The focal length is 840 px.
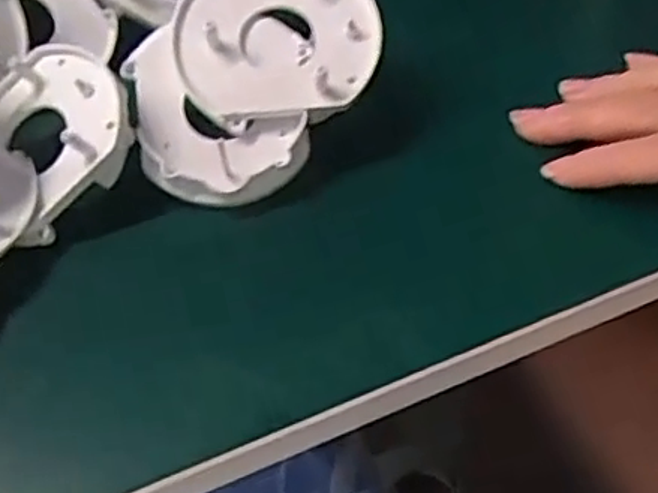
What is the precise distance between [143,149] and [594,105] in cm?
15.5

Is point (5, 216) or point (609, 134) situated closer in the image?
point (5, 216)

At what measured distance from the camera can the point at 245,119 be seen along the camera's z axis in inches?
11.00

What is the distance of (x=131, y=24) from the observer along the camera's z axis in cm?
33.7

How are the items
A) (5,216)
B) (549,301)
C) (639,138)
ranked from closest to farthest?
(5,216) → (639,138) → (549,301)

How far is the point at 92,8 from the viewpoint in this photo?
1.088 feet

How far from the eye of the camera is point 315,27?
0.292 metres

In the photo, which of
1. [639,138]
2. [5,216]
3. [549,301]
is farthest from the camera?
[549,301]

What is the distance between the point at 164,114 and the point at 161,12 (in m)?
0.075

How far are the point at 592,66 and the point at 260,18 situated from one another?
278 mm

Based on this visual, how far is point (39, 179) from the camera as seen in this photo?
0.883 feet

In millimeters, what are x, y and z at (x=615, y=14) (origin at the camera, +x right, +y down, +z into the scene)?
(163, -133, 501)

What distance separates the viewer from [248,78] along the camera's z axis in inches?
11.18

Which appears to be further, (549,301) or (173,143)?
(549,301)

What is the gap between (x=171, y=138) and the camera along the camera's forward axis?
281mm

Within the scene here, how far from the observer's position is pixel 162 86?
282mm

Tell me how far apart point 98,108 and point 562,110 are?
6.31 inches

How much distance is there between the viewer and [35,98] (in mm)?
280

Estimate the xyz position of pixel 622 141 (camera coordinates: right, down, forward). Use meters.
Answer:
(0.093, -0.034, 0.281)

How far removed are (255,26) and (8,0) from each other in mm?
96

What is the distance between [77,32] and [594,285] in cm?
21.9

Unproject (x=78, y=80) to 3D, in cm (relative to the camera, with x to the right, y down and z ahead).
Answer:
(-8.4, -5.6, 27.5)
